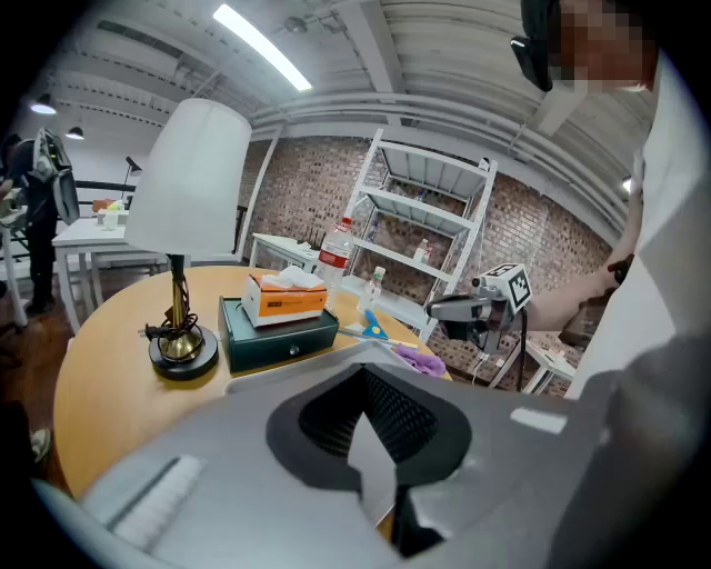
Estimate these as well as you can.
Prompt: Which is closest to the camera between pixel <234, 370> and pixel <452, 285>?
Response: pixel <234, 370>

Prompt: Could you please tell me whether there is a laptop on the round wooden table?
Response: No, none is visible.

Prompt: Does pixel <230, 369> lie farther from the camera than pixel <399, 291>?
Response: no

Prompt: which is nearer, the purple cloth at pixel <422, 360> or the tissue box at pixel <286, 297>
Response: the tissue box

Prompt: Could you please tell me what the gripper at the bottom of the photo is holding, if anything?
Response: Nothing that can be seen.

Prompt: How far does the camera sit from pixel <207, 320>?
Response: 30.7 centimeters

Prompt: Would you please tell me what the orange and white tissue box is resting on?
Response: A dark green box.

